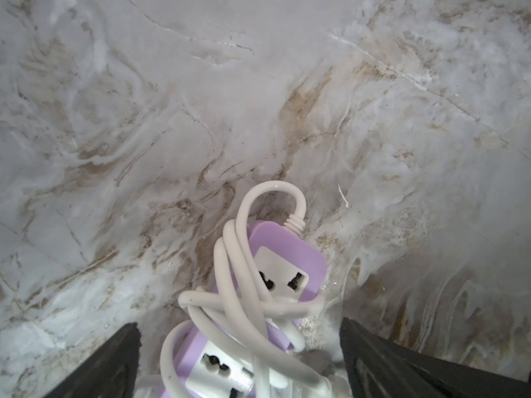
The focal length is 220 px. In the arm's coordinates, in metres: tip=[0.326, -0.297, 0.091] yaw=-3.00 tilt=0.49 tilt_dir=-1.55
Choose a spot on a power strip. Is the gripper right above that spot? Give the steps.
Power strip: at (212, 375)
Spot straight below the gripper: (239, 318)
Gap right in the picture ≈ -0.014 m
Gap up in the picture ≈ -0.043 m
Picture right, in the arm's axes = (cos(yaw), sin(yaw)) = (cos(-3.00), sin(-3.00)) = (-0.990, -0.141)
Picture up, in the arm's axes = (-sin(yaw), cos(yaw)) = (0.141, -0.990)
Move = gap right × picture right + gap up × picture up = -0.014 × (-0.990, -0.141) + (-0.043) × (0.141, -0.990) = (0.008, 0.045) m
Target = tip + move = (0.326, -0.297) + (0.008, 0.045) = (0.334, -0.252) m
Distance to move = √(0.008² + 0.045²) = 0.046 m
Lined up (within 0.02 m)? 0.046 ≥ 0.02, so no
